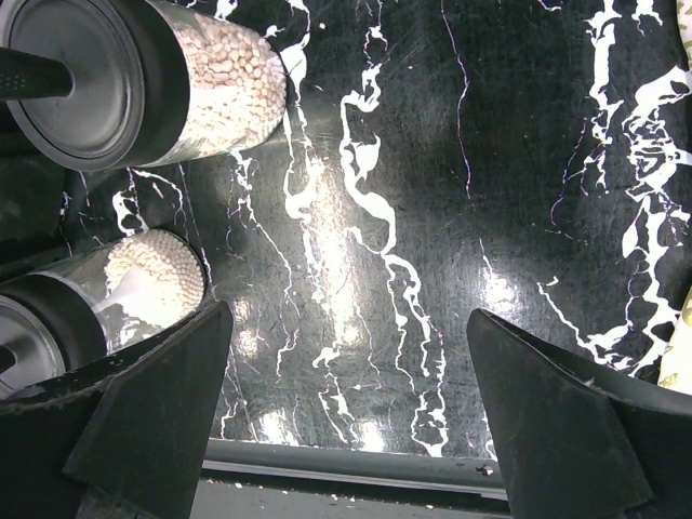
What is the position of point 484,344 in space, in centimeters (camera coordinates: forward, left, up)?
(13.0, -4.1, -2.5)

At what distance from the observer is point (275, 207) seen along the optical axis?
0.254m

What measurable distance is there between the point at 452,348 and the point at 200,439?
0.548ft

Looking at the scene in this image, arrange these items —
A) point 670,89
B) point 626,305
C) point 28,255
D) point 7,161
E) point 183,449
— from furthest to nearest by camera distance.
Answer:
1. point 28,255
2. point 7,161
3. point 626,305
4. point 670,89
5. point 183,449

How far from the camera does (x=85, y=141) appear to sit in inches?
5.67

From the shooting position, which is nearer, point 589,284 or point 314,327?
point 589,284

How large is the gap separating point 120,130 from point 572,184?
0.196 m

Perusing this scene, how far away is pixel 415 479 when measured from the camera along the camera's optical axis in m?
0.313

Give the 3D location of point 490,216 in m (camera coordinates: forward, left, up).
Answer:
(0.220, -0.073, 0.025)

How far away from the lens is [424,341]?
0.838 feet

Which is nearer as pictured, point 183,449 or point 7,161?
point 183,449

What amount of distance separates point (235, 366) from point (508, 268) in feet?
0.654

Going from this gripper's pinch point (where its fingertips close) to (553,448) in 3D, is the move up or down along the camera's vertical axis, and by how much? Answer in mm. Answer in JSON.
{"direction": "down", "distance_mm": 18}

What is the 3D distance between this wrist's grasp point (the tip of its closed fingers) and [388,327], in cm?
11.4

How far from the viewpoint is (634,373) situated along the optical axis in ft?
0.740

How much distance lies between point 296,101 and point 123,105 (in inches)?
4.30

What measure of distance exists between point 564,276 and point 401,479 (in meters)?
0.197

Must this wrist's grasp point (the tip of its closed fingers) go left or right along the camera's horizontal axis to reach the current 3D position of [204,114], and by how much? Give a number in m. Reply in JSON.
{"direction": "left", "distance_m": 0.056}

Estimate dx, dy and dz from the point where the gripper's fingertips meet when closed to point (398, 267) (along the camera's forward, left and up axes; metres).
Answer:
(0.095, -0.029, 0.017)

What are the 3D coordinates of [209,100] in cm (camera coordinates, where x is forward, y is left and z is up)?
(16.7, 5.6, 6.5)

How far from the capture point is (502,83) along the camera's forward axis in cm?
19.9

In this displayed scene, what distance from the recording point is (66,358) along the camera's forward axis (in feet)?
0.637

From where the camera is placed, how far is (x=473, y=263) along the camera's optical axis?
23.1 centimetres

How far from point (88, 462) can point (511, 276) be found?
206 mm

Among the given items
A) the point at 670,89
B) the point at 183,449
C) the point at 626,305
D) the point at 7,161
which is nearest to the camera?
the point at 183,449

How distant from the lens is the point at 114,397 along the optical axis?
7.8 cm

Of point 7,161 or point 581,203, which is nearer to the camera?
point 581,203
